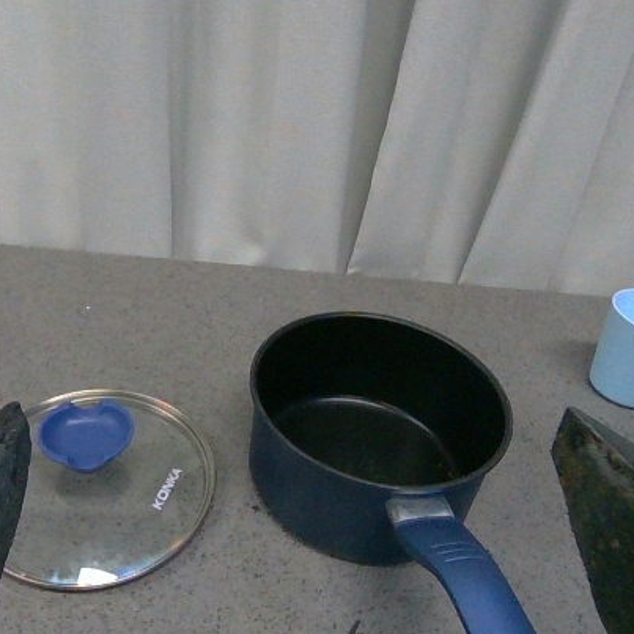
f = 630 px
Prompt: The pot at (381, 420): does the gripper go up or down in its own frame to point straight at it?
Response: Move the gripper down.

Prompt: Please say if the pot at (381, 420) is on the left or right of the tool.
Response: I'm going with right.

